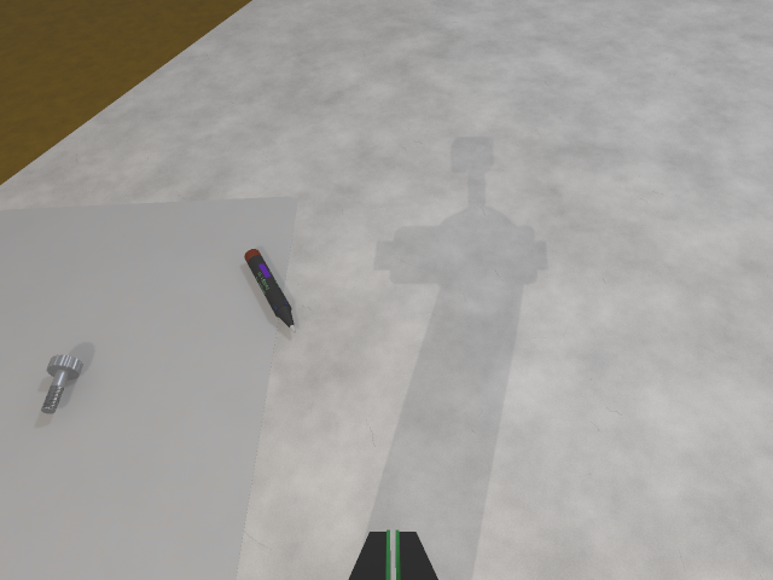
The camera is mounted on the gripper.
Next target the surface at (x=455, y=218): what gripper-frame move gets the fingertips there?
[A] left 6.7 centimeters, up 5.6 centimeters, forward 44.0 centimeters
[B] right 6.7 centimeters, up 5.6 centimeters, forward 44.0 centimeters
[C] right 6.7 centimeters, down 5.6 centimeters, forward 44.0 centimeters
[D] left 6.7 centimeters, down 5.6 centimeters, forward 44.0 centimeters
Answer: B
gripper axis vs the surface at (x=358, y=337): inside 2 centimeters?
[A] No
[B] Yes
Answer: A
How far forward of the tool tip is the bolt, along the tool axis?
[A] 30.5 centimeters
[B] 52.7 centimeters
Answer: A
